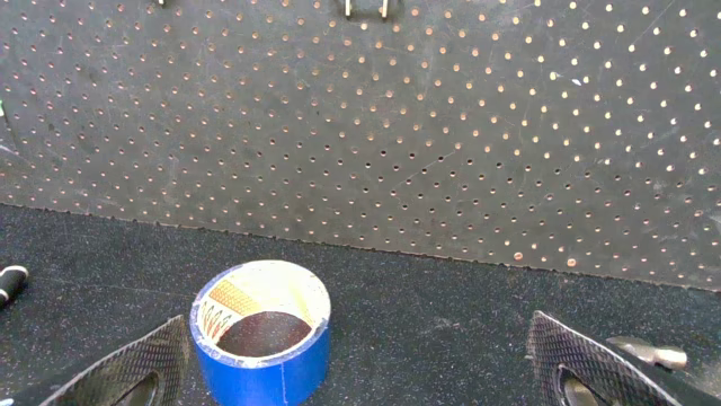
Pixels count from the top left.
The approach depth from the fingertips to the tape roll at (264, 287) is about 15 centimetres.
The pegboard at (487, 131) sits 26 centimetres from the gripper's fingertips.
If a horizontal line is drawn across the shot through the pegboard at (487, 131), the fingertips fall below it.
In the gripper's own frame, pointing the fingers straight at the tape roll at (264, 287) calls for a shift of 8 centimetres left and 11 centimetres down.
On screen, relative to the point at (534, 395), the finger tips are higher.
